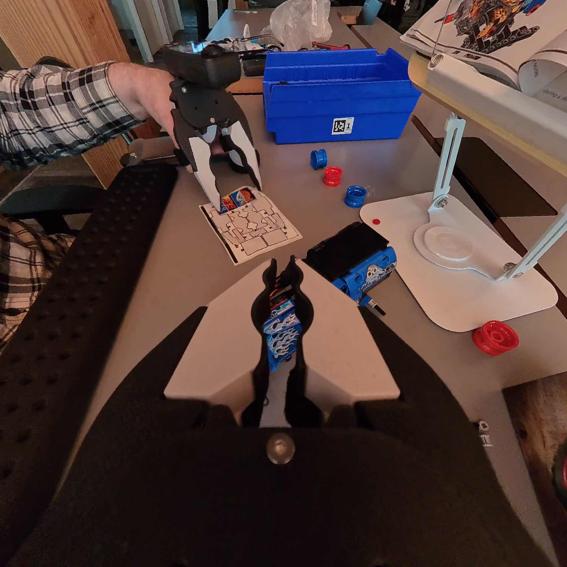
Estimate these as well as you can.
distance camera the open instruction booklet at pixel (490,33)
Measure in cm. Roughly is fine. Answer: Estimated at 20 cm.
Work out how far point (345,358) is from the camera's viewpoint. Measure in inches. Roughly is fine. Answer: Its depth is about 3 in.
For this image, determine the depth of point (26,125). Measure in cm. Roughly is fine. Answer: That's 34 cm.
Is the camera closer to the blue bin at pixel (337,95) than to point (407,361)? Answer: No.
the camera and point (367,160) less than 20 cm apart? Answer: No.
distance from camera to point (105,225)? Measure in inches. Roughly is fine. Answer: Maybe 13 in.
